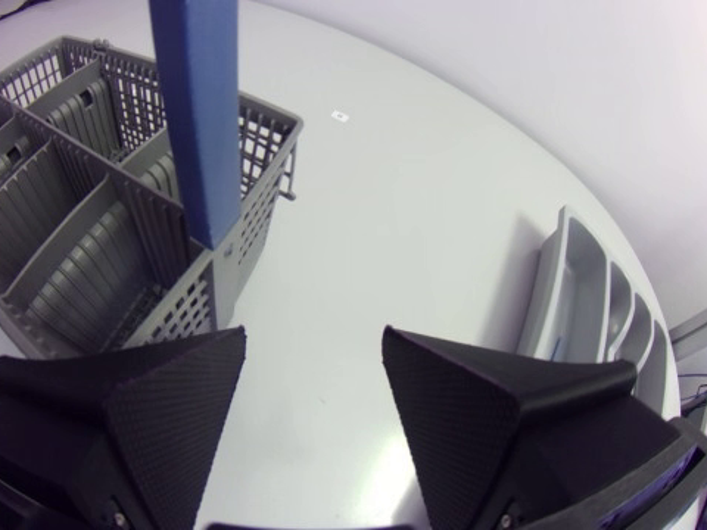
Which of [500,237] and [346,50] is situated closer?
[500,237]

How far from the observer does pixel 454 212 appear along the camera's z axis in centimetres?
33.4

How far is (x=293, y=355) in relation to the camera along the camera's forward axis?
0.212 m

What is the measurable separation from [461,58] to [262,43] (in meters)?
0.332

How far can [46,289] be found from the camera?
0.300 ft

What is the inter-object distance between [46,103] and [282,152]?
0.150m

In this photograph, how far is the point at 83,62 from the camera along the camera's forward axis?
0.452ft

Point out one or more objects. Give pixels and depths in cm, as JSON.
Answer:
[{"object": "basket", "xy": [81, 221], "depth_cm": 10.4}]

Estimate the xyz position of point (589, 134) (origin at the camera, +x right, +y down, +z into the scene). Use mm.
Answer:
(448, -230, 474)

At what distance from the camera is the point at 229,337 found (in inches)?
3.86

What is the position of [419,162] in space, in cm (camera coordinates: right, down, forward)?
(7.4, -11.2, 35.5)

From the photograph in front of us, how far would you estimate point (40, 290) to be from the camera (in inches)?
3.47

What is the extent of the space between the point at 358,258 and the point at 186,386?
20.6 cm

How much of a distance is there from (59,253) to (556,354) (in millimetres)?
390

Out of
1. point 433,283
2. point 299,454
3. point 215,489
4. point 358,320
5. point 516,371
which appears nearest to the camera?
point 516,371

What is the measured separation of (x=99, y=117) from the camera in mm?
155

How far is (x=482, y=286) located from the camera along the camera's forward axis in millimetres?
299

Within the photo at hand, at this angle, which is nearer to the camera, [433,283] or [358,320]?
[358,320]
